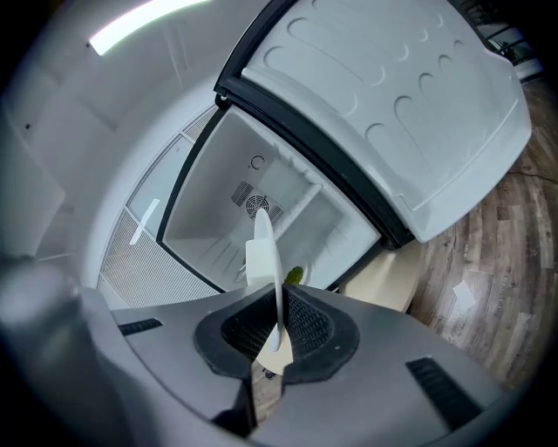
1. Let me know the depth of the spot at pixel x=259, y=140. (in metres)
0.28 metres
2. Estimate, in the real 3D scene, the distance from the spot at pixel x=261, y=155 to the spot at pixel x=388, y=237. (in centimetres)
42 centimetres
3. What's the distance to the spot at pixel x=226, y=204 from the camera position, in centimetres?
46 centimetres
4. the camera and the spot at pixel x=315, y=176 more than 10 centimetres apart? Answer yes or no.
yes
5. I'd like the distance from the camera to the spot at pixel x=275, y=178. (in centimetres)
43 centimetres
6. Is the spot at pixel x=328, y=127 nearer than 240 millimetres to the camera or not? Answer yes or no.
yes
